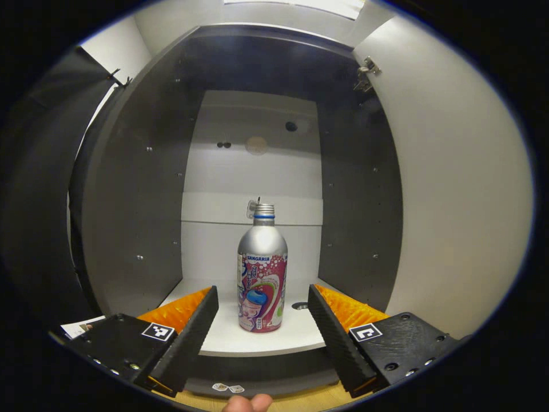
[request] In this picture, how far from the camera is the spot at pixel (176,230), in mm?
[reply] Around 343 mm.
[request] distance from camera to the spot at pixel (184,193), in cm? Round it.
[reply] Depth: 38 cm.
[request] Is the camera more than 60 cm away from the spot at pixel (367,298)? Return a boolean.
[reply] False
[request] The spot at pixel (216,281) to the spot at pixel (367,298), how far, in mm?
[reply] 323 mm
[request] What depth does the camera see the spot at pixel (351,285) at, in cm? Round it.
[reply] Approximately 29 cm.
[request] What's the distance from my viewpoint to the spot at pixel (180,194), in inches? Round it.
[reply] 14 in or so.
